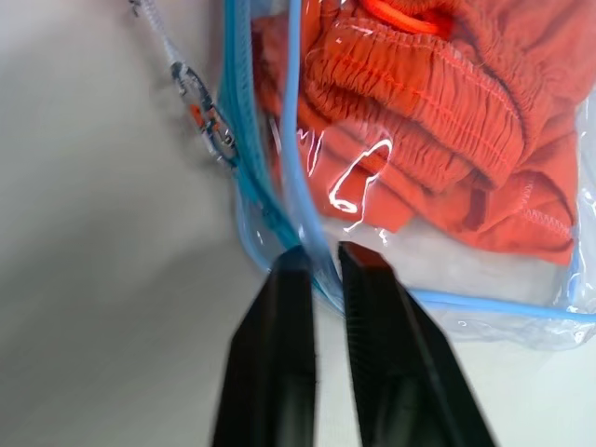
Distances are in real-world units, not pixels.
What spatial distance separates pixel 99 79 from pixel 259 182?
0.189 feet

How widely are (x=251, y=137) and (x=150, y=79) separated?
0.133 feet

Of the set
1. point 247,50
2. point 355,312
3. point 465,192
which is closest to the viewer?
point 355,312

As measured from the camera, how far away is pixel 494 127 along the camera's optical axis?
121 mm

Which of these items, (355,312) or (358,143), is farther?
(358,143)

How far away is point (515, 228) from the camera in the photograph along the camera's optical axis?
0.484 feet

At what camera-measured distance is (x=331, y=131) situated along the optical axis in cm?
11.2

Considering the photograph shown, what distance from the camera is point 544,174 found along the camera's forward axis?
0.142 metres

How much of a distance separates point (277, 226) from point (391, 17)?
70 mm

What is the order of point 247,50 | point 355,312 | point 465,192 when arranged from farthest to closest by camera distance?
point 465,192, point 247,50, point 355,312

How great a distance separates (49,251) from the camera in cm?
10.2

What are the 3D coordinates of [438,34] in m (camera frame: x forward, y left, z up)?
(0.112, -0.044, 0.057)

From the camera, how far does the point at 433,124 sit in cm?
11.3

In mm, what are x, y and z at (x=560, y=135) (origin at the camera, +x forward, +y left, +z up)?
(141, -103, 33)

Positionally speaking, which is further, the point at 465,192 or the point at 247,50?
the point at 465,192

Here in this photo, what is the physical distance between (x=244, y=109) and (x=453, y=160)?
71 millimetres

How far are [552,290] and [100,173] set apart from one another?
197 mm

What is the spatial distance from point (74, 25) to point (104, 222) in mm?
59

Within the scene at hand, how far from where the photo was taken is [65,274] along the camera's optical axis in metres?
0.103

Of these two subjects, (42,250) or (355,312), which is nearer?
(355,312)

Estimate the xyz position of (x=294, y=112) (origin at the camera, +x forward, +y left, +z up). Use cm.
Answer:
(9.9, 0.0, 2.9)

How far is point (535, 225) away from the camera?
149mm

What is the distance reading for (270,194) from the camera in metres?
0.105
